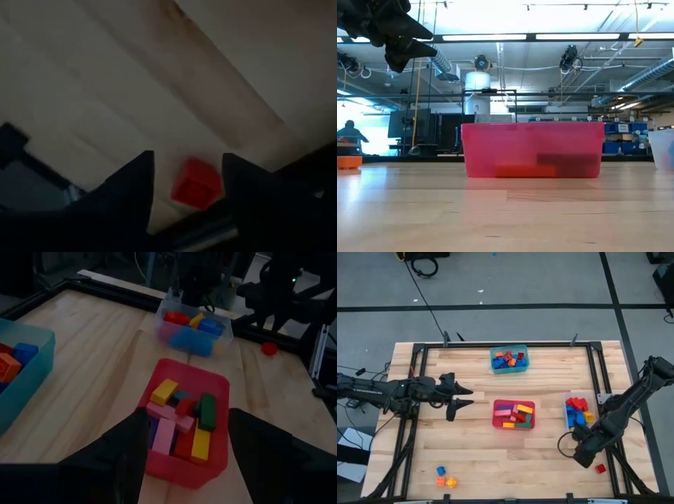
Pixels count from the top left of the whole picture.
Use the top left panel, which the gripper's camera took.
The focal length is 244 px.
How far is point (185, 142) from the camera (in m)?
0.20
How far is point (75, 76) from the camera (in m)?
0.18
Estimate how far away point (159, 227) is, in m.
0.27
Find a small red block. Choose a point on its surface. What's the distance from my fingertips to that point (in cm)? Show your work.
Where the fingertips would meet: at (191, 160), depth ≈ 10.9 cm
Small red block: at (194, 183), depth ≈ 19.8 cm
Forward = object depth - fingertip depth = 19.8 - 10.9 = 8.9 cm
Right of the fingertips ≈ 1.1 cm
Down from the fingertips ≈ 3.4 cm
Straight-line distance = √(forward² + right² + down²) = √(8.9² + 1.1² + 3.4²) = 9.6 cm
